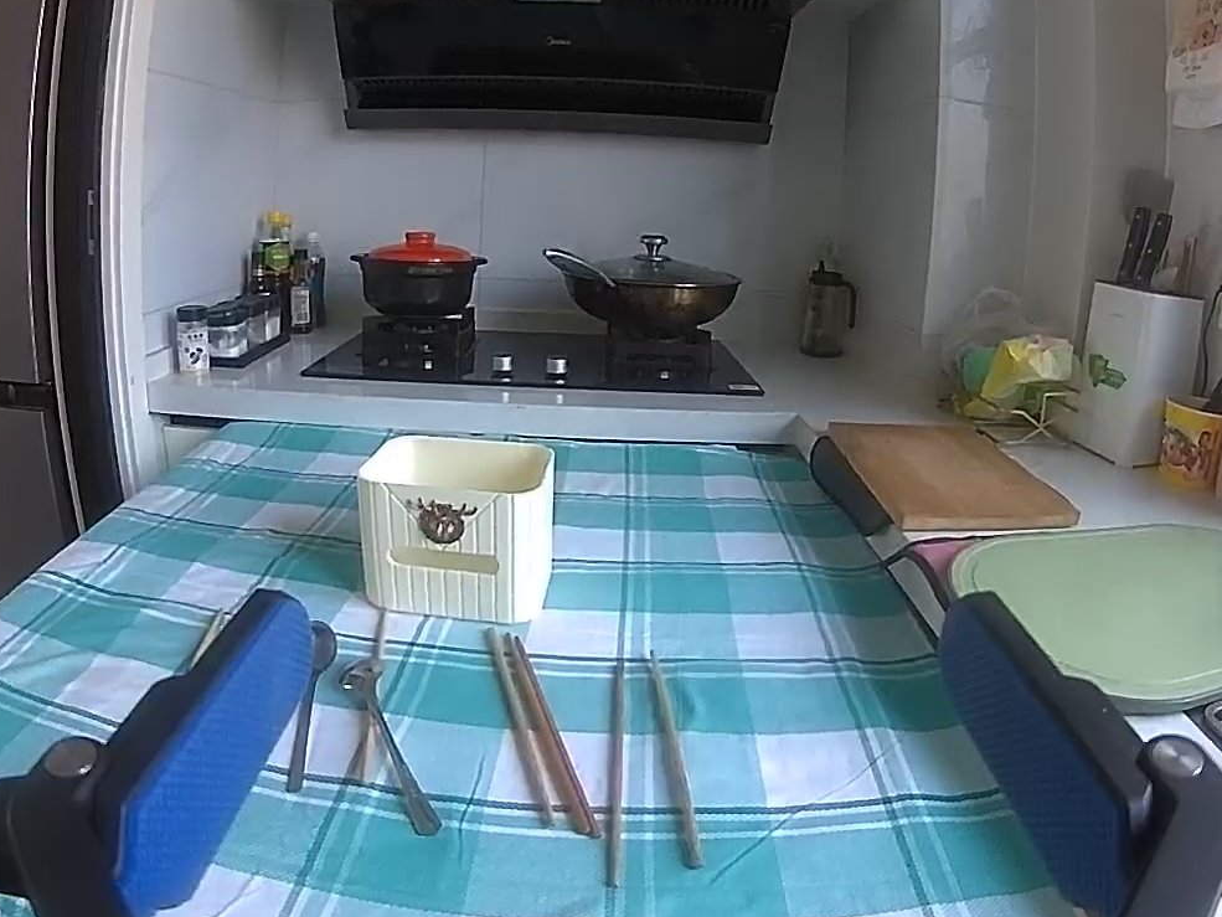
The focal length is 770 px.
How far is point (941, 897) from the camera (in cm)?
32.8
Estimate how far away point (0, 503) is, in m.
1.029
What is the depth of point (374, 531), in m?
0.616
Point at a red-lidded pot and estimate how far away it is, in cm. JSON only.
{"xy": [419, 274], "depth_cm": 129.1}
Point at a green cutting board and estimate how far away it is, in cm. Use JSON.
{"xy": [1149, 609], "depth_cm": 50.5}
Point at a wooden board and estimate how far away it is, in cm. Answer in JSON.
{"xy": [936, 475], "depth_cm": 80.9}
